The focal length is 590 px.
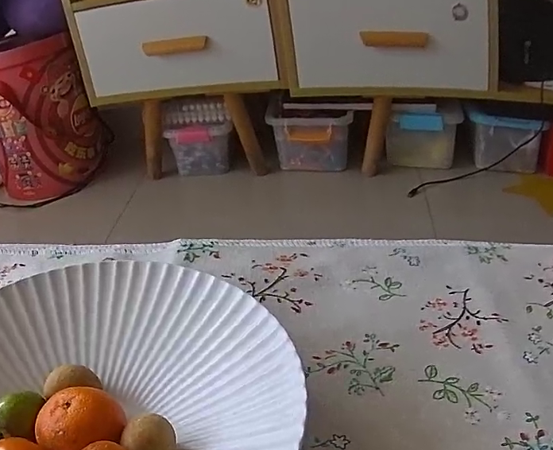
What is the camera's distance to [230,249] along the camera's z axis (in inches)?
15.92

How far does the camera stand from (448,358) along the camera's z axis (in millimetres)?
314

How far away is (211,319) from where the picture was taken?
0.977 ft

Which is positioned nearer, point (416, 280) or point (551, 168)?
point (416, 280)

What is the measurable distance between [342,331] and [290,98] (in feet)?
2.942

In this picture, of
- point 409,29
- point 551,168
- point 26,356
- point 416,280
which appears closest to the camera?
point 26,356

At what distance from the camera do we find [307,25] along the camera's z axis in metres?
1.021

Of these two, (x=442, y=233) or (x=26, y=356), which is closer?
(x=26, y=356)

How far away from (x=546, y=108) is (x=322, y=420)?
40.94 inches

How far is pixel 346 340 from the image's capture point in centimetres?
32.9

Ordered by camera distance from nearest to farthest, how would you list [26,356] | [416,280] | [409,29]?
[26,356] → [416,280] → [409,29]

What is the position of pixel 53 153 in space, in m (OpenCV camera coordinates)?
(-0.466, -0.164, 1.202)

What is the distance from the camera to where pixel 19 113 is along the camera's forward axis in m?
1.138

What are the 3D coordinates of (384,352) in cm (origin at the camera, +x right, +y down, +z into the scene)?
(6.1, 6.8, 32.0)

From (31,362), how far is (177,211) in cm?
86.0

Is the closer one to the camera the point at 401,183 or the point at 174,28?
the point at 174,28

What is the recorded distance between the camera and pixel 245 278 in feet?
1.240

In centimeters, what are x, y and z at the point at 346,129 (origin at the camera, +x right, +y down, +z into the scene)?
(14.2, -19.1, 117.3)

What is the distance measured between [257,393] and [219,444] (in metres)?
0.028

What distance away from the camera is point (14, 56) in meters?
1.081

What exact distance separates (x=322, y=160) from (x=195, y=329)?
3.099ft

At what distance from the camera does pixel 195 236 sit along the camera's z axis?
3.505ft

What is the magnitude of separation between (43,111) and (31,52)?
13.1 centimetres
